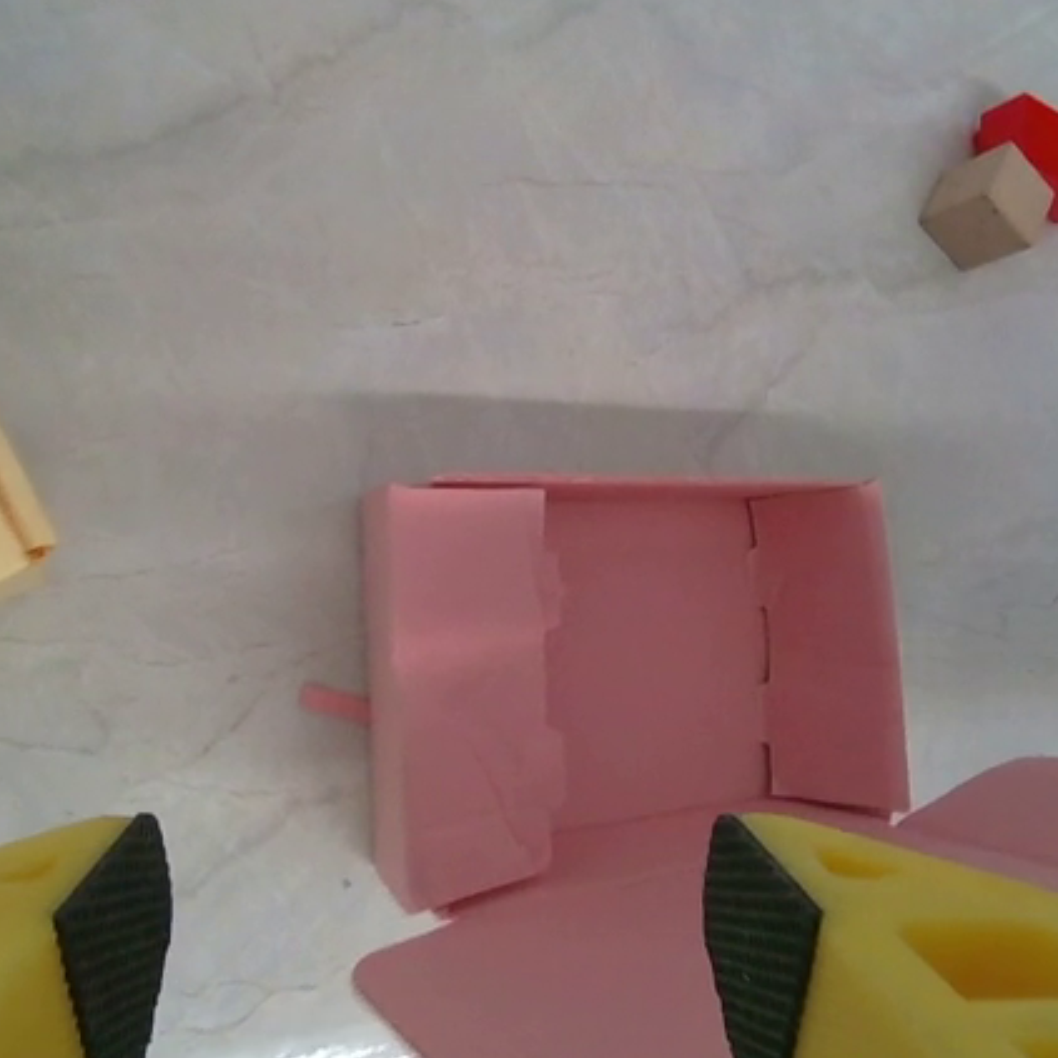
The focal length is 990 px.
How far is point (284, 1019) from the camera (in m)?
0.25
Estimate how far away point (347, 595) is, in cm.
26.8
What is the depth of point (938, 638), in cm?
36.4
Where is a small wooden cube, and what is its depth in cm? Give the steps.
Location: (984, 214)
Edges: (954, 169), (1023, 249)
Apparent size = sqrt((1023 - 954)**2 + (249 - 169)**2) = 106 px
Real size ~ 4.1 cm
Distance from the camera = focal length * real size / apparent size = 990 * 4.1 / 106 = 38.3 cm
